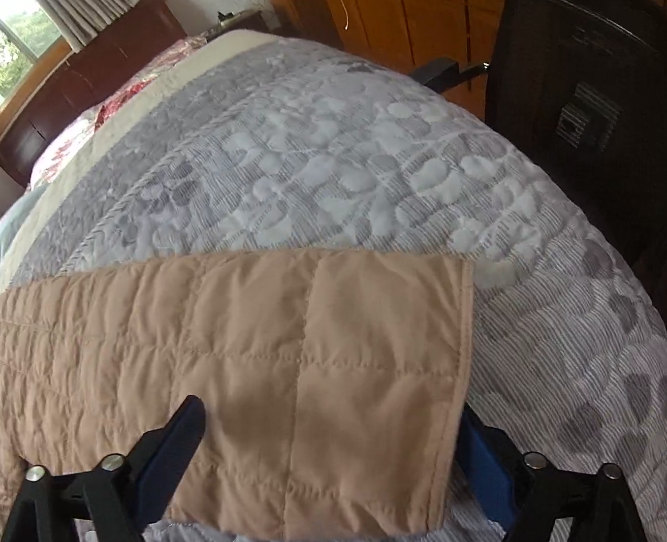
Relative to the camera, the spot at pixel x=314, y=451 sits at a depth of 9.8cm.
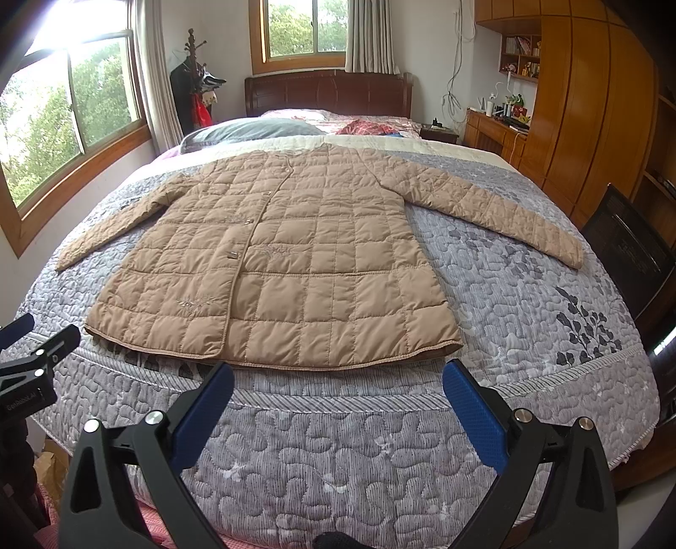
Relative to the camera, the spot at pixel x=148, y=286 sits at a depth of 28.8cm.
